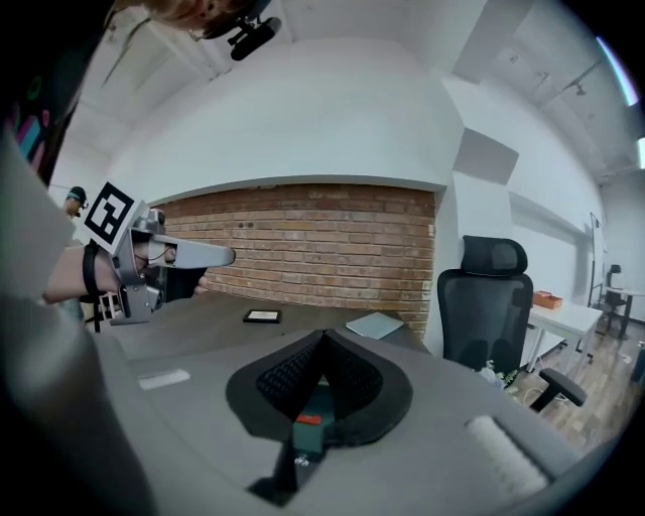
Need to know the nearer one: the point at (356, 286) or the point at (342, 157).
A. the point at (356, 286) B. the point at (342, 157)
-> B
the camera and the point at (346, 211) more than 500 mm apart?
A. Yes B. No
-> A
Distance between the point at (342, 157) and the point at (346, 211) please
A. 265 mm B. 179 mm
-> A
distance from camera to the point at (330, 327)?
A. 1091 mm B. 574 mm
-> B
